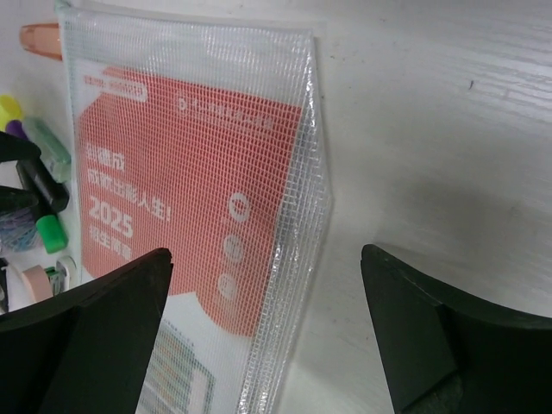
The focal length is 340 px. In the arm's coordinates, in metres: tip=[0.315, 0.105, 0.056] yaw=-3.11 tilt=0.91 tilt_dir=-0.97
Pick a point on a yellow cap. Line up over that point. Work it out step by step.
Yellow cap: at (10, 109)
Where the gripper would land: (303, 239)
Offset right in the image ≈ -0.338 m
Offset up in the image ≈ 0.094 m
Image right, in the arm's axes = (cos(yaw), sin(yaw)) = (cos(-3.11), sin(-3.11)) = (-1.000, -0.032)
Image up, in the arm's axes = (-sin(yaw), cos(yaw)) = (0.032, -1.000)
Move = offset right × image right + offset up × image up = -0.338 × (-1.000, -0.032) + 0.094 × (0.032, -1.000) = (0.341, -0.083) m
Goal = tip + move = (0.315, 0.105) + (0.341, -0.083) = (0.656, 0.022) m
Distance to move = √(0.341² + (-0.083)²) = 0.351 m
Lined up before the move (within 0.02 m)? 0.351 ≥ 0.02, so no
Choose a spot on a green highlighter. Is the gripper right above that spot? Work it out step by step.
Green highlighter: at (48, 226)
Where the gripper would land: (303, 239)
Offset right in the image ≈ -0.286 m
Offset up in the image ≈ -0.022 m, ignoring height (the point only appears above the landing spot because of the viewpoint)
Image right, in the arm's axes = (cos(yaw), sin(yaw)) = (cos(-3.11), sin(-3.11)) = (-1.000, -0.032)
Image up, in the arm's axes = (-sin(yaw), cos(yaw)) = (0.032, -1.000)
Move = offset right × image right + offset up × image up = -0.286 × (-1.000, -0.032) + (-0.022) × (0.032, -1.000) = (0.285, 0.031) m
Goal = tip + move = (0.315, 0.105) + (0.285, 0.031) = (0.600, 0.136) m
Distance to move = √(0.285² + 0.031²) = 0.287 m
Lined up (within 0.02 m)? 0.287 ≥ 0.02, so no
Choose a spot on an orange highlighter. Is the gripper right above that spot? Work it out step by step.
Orange highlighter: at (39, 38)
Where the gripper would land: (303, 239)
Offset right in the image ≈ -0.238 m
Offset up in the image ≈ 0.141 m
Image right, in the arm's axes = (cos(yaw), sin(yaw)) = (cos(-3.11), sin(-3.11)) = (-1.000, -0.032)
Image up, in the arm's axes = (-sin(yaw), cos(yaw)) = (0.032, -1.000)
Move = offset right × image right + offset up × image up = -0.238 × (-1.000, -0.032) + 0.141 × (0.032, -1.000) = (0.243, -0.133) m
Goal = tip + move = (0.315, 0.105) + (0.243, -0.133) = (0.558, -0.028) m
Distance to move = √(0.243² + (-0.133)²) = 0.277 m
Lined up (within 0.02 m)? 0.277 ≥ 0.02, so no
